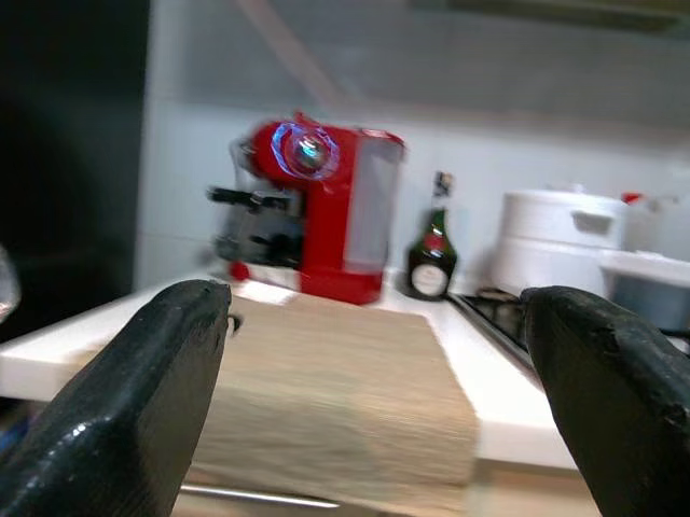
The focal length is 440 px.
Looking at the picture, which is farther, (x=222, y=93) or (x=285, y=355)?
(x=222, y=93)

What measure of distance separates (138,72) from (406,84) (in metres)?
0.505

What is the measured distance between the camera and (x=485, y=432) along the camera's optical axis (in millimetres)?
343

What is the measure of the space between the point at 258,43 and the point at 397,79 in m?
0.284

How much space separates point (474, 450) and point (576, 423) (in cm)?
28.7

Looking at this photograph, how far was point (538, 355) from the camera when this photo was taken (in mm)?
95

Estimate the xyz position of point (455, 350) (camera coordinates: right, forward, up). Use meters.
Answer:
(0.127, 0.503, -0.111)

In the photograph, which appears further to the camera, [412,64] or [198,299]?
[412,64]

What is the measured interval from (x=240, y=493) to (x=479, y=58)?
33.34 inches

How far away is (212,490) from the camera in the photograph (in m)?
0.340

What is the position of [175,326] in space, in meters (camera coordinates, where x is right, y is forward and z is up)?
(-0.027, 0.070, -0.012)

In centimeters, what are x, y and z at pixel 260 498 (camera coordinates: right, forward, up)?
(-6.5, 33.7, -18.8)

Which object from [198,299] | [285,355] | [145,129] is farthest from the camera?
[145,129]

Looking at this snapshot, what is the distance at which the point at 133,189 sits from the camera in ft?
2.640

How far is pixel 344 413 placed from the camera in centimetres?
33.5

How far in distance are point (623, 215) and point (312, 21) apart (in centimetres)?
65.8

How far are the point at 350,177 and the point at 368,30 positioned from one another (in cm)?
37.9

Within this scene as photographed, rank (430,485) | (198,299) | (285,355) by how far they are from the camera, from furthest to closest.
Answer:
1. (285,355)
2. (430,485)
3. (198,299)

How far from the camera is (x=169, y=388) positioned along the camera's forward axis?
65mm

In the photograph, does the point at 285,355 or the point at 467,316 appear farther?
the point at 467,316

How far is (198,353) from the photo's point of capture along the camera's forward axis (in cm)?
7.7

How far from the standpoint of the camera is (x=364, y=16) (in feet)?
2.813

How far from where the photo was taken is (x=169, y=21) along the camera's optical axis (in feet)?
2.831
